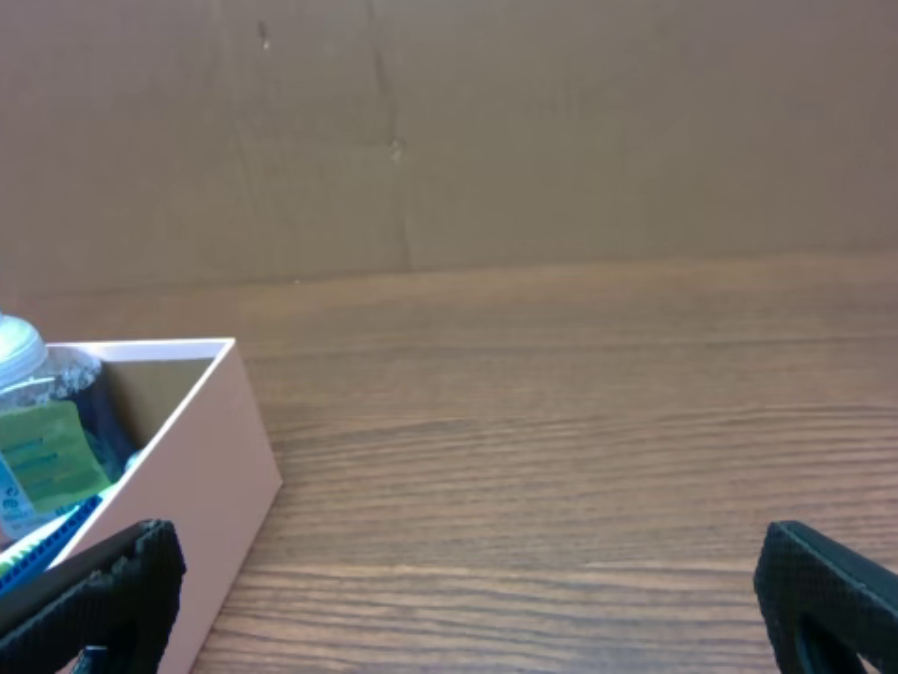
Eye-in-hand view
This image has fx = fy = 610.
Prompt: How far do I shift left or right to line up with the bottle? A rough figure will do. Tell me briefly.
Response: Approximately 22 centimeters left.

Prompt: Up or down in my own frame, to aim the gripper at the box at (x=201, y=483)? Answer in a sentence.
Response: Go down.

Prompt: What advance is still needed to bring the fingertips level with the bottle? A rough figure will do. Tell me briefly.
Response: 18 centimeters forward.

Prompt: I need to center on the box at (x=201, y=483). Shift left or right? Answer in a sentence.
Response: Pretty sure it's left.

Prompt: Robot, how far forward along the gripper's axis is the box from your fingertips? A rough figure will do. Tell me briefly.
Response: About 16 centimeters along the axis.

